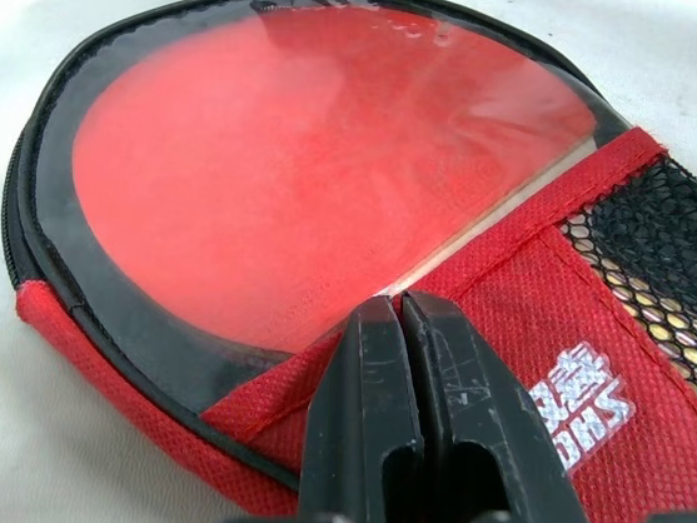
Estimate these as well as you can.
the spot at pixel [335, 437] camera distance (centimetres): 6.2
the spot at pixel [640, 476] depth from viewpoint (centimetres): 8.4
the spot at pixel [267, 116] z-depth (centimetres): 14.6
